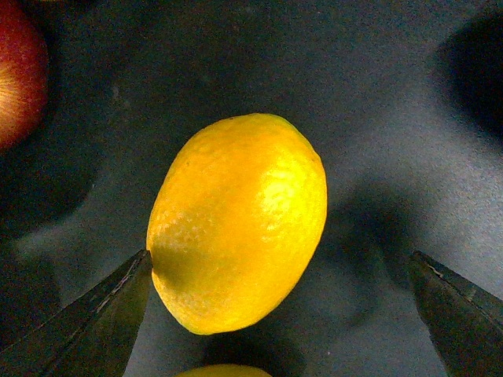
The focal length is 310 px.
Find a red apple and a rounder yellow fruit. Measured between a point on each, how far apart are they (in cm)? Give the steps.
Red apple: pixel (23, 49), depth ≈ 12.8 cm
Rounder yellow fruit: pixel (238, 216), depth ≈ 8.6 cm
Offset across the image ≈ 11.2 cm
Depth offset = 12.8 − 8.6 = 4.2 cm
Total distance = √(offset across the image² + depth offset²) = √(11.2² + 4.2²) = 12.0 cm
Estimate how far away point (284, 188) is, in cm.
8.7
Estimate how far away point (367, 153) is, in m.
0.13
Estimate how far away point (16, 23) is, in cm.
12.6
